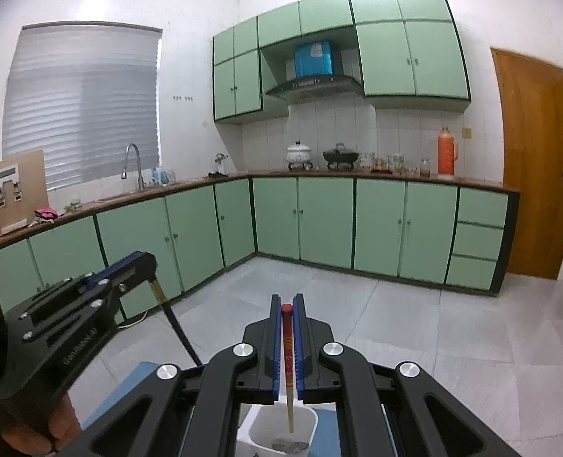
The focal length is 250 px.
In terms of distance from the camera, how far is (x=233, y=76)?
2.08 meters

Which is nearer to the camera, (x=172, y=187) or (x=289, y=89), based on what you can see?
(x=172, y=187)

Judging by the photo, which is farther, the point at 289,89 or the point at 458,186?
the point at 289,89

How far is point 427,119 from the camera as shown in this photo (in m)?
1.67

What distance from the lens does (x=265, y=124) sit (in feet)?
8.35

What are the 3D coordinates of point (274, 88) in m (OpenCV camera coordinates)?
(-0.063, -1.199, 1.877)

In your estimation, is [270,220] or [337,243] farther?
[270,220]

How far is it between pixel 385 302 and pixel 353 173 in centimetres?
91.4

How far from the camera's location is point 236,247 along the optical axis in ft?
6.89

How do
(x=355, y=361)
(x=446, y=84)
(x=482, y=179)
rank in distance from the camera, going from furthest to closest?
(x=482, y=179) > (x=446, y=84) > (x=355, y=361)

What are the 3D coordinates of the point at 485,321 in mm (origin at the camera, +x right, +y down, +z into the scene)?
(1262, 560, 1056)

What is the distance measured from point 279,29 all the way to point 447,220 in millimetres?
2085

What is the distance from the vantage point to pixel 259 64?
1902mm

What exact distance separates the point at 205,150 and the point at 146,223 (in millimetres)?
1252

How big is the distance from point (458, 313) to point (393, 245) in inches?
26.66

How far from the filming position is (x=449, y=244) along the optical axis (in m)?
1.38

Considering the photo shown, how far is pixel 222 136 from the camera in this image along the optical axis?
2492 mm

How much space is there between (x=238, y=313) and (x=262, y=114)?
1833mm

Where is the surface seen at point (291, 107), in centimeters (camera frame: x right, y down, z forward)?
(9.4, -124.6, 233.1)

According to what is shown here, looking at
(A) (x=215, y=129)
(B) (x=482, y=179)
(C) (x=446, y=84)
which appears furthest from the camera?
(A) (x=215, y=129)

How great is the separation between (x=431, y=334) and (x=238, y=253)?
1.64 metres

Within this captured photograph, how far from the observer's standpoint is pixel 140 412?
4.6 cm

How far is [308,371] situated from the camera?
0.07 m
